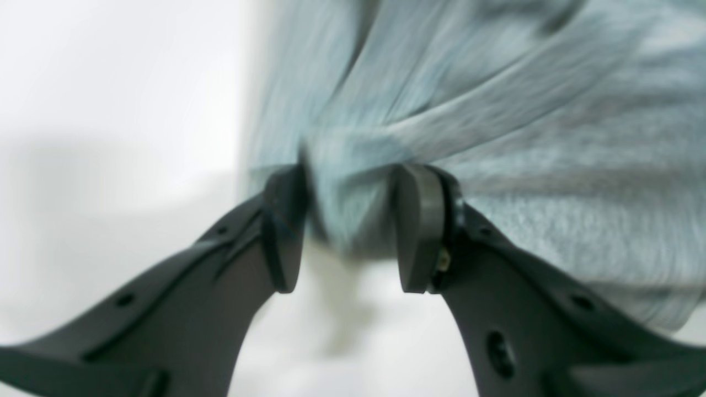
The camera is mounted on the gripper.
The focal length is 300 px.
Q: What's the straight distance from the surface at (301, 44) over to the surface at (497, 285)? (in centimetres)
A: Estimated: 9.4 centimetres.
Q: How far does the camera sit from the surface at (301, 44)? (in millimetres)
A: The camera is 100 millimetres from the surface at (301, 44).
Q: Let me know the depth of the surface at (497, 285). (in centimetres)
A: 7.1 centimetres, roughly.
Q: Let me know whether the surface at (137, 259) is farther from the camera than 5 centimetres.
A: Yes
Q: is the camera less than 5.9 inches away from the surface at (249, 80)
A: Yes
